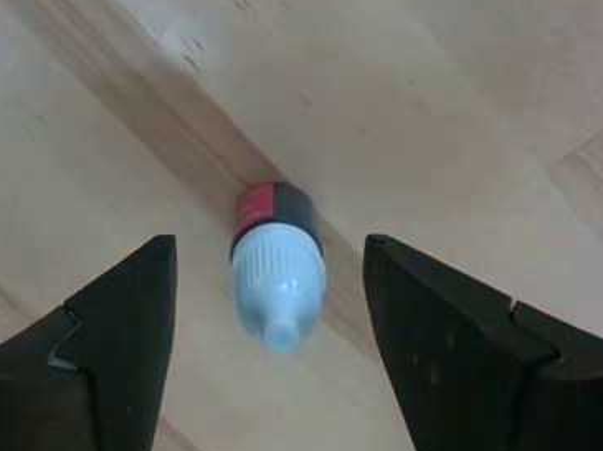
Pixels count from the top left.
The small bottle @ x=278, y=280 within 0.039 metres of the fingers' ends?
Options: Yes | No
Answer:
Yes
